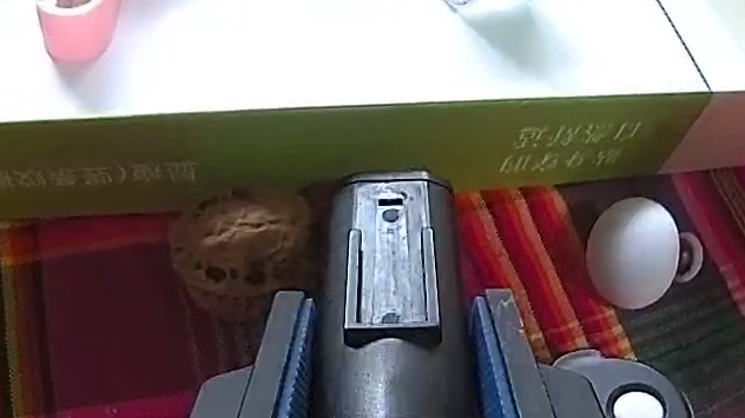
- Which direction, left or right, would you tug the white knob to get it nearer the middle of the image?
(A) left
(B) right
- A
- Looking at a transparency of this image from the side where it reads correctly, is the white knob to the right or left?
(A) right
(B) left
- A
